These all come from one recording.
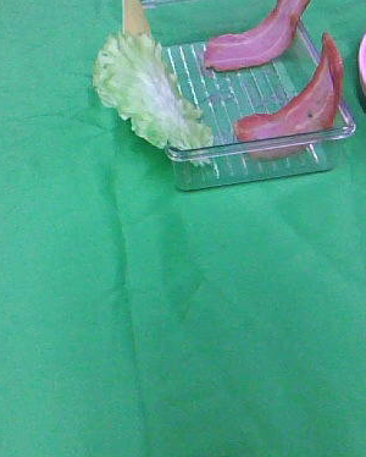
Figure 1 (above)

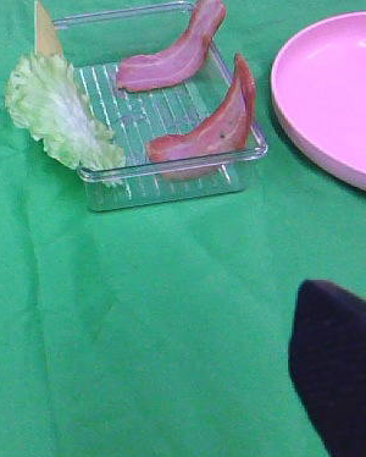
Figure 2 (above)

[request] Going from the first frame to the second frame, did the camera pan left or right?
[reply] Right
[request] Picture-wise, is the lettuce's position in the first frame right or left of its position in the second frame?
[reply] Right
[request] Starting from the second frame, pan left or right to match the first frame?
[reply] Left
